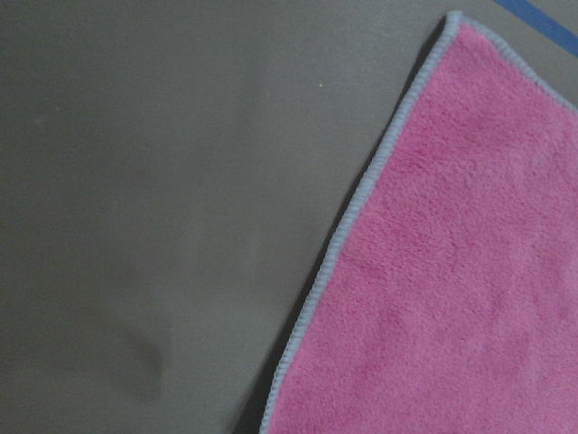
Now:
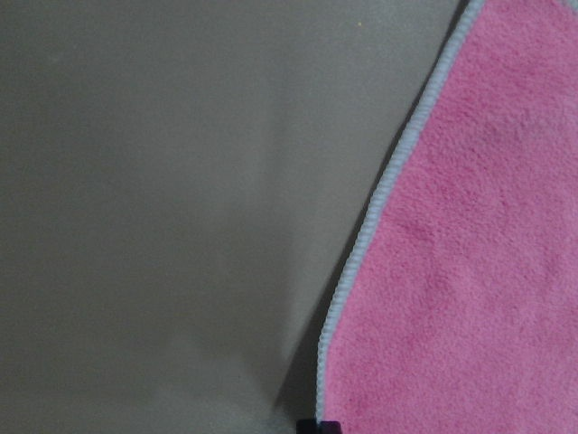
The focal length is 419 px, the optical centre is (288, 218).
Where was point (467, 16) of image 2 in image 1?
[420, 77]
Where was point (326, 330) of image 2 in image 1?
[283, 361]
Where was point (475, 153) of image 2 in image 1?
[426, 199]
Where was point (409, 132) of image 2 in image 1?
[366, 181]
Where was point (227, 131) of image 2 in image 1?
[197, 181]
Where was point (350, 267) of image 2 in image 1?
[309, 303]
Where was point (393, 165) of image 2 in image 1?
[350, 211]
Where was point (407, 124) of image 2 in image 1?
[364, 173]
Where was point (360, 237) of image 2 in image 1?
[319, 276]
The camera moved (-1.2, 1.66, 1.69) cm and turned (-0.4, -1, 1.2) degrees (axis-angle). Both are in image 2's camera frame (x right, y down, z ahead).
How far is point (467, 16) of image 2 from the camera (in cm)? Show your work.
In image 1: (420, 77)
Lens distortion: small
Corrected for the turn = (420, 77) rotated by (0.4, 1, -1.2) degrees = (425, 70)
Shift in y = 70 − 16 = 54 px
Pixels from centre = 70 − 218 = -148 px
Depth = (focal length × move down − pixels from centre × move ahead) / shift = (419 × 1.66 − (-148) × 1.69) / 54 = (695.54 − (-250.12)) / 54 = 945.66 / 54 = 17.5 cm
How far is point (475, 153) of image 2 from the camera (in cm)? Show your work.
In image 1: (426, 199)
Lens distortion: small
Corrected for the turn = (426, 199) rotated by (0.4, 1, -1.2) degrees = (434, 193)
Shift in x = 434 − 475 = -41 px
Pixels from centre = 434 − 288 = 146 px
Depth = (focal length × move right − pixels from centre × move ahead) / shift = (419 × (-1.2) − 146 × 1.69) / (-41) = (-502.8 − 246.74) / (-41) = -749.54 / (-41) = 18.3 cm
